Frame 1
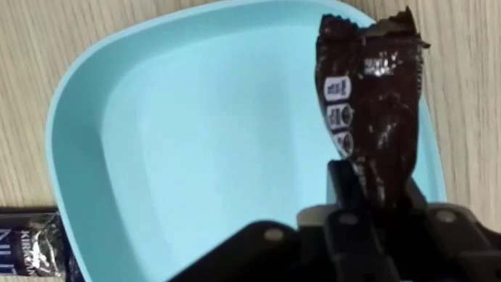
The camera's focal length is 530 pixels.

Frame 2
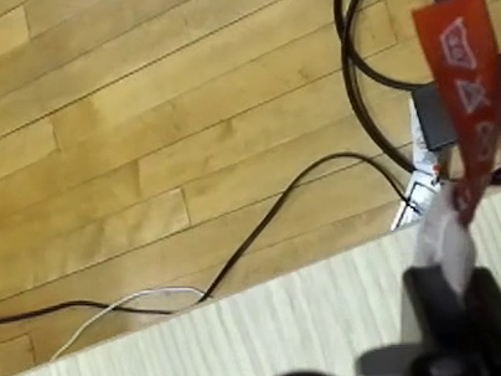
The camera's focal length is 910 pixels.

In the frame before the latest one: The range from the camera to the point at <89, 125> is 291 millimeters.
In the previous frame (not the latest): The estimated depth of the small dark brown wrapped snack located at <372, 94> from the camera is 135 millimeters.
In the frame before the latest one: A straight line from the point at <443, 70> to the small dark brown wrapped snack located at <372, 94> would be 138 millimeters long.
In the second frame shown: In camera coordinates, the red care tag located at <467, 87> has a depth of 173 millimeters.
